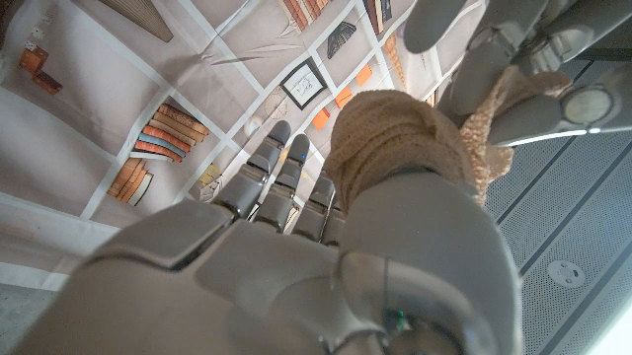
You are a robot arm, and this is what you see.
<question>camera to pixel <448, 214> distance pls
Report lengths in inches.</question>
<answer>About 2.4 in</answer>
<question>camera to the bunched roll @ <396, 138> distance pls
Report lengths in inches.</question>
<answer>About 3.1 in</answer>
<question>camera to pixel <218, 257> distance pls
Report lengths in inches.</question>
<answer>About 2.5 in</answer>
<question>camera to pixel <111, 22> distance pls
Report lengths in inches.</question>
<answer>About 15.9 in</answer>
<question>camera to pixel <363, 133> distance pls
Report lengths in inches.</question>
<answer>About 3.4 in</answer>
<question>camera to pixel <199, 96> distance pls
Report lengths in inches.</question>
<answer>About 20.3 in</answer>
